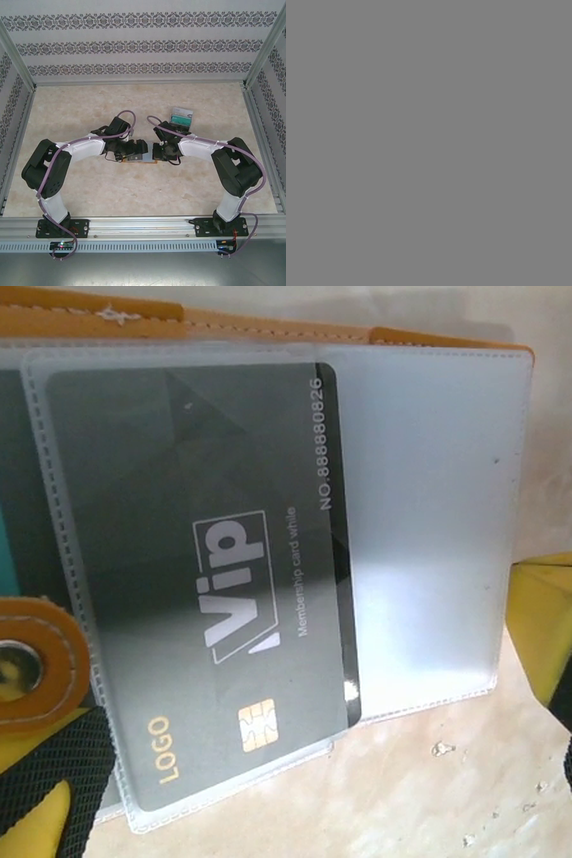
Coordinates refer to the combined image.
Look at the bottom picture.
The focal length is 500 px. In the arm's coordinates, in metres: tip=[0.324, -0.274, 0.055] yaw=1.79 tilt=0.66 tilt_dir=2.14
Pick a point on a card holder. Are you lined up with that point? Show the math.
Card holder: pixel (64, 306)
Going straight down, the gripper lands at: (278, 688)
Error right in the picture ≈ -0.033 m
Error up in the picture ≈ 0.077 m
Picture right, in the arm's axes = (cos(yaw), sin(yaw)) = (cos(1.79), sin(1.79)) = (-0.217, 0.976)
Picture up, in the arm's axes = (-sin(yaw), cos(yaw)) = (-0.976, -0.217)
Move = error right × picture right + error up × picture up = -0.033 × (-0.217, 0.976) + 0.077 × (-0.976, -0.217) = (-0.068, -0.049) m
Target = tip + move = (0.324, -0.274) + (-0.068, -0.049) = (0.256, -0.323) m
Distance to move = √((-0.068)² + (-0.049)²) = 0.084 m
Lined up (within 0.02 m)? 0.084 ≥ 0.02, so no
